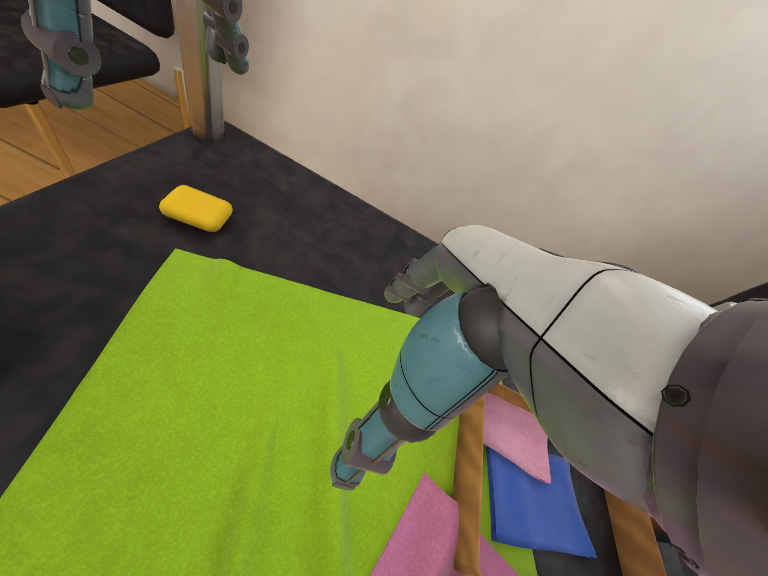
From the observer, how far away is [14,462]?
24.7 cm

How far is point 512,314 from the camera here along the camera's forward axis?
0.082 meters

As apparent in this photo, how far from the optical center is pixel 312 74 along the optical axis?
58.47 inches

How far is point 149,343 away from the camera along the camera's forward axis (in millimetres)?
337

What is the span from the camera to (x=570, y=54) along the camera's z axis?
1162 millimetres

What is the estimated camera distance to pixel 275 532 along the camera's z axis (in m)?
0.291

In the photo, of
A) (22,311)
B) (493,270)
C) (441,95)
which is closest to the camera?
(493,270)

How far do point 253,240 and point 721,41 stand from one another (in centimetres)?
182.4

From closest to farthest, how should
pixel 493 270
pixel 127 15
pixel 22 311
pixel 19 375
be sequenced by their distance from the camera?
pixel 493 270 < pixel 19 375 < pixel 22 311 < pixel 127 15

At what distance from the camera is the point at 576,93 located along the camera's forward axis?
1.243 m

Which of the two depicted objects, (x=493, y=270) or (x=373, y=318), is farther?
(x=373, y=318)

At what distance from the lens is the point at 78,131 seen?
137.6 centimetres

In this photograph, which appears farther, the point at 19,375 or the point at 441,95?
the point at 441,95

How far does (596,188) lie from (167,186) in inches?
74.48

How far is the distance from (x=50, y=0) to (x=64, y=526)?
0.391 metres

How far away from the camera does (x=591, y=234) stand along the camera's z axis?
1675mm

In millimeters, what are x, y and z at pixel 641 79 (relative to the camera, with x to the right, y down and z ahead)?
(1101, -891, 1155)

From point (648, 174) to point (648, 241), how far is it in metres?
0.441

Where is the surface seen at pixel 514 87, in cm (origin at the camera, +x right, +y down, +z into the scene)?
(62.2, -95.6, 128.8)

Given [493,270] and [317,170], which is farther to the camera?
[317,170]

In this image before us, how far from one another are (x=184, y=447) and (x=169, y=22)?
1.512 metres

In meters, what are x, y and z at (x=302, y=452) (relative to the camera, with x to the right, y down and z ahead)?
(-0.102, 0.206, 0.339)

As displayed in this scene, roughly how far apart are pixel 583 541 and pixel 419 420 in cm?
54.0
